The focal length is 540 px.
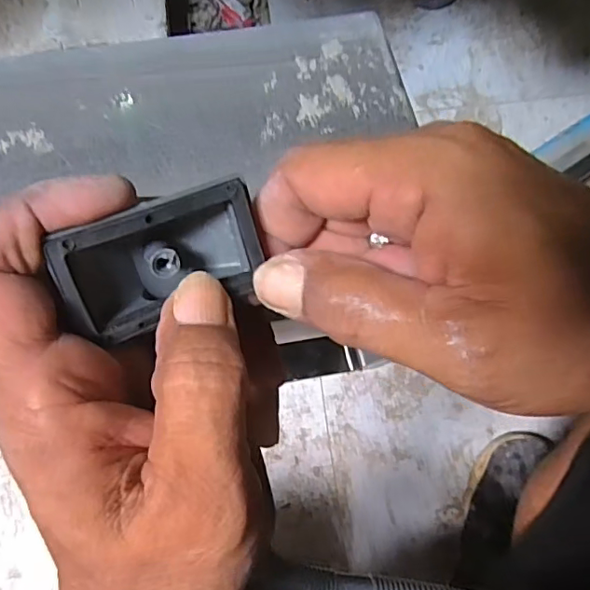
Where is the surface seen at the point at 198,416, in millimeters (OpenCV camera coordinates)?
(-25, 31, 139)

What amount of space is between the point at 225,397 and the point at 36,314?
0.179ft

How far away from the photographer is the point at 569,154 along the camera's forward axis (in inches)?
26.57

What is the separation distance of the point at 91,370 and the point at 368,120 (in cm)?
23.3

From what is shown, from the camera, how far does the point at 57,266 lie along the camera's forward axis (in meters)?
0.147

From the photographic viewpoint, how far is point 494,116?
70.0 centimetres

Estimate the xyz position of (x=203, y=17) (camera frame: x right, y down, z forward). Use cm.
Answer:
(-12.1, -36.7, 69.6)

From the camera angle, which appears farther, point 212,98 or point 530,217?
point 212,98

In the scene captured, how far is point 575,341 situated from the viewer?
14.3cm

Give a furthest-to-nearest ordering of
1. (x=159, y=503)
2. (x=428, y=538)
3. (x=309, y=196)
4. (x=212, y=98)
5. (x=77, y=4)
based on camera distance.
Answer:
(x=428, y=538)
(x=77, y=4)
(x=212, y=98)
(x=309, y=196)
(x=159, y=503)

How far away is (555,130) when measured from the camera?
28.04 inches

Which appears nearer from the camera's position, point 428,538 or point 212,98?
point 212,98

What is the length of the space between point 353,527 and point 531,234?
591 mm

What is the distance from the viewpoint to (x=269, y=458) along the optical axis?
646 mm

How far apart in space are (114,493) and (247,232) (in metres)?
0.081

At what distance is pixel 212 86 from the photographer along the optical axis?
315mm

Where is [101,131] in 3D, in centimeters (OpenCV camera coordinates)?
(-11.0, -9.3, 29.9)

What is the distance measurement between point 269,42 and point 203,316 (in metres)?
0.234

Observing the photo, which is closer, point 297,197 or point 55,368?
point 55,368

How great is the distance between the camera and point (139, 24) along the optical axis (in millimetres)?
605

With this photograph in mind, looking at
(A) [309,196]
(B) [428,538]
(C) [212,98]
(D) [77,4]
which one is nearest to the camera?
(A) [309,196]

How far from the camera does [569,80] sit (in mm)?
714

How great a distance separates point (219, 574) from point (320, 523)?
1.780ft
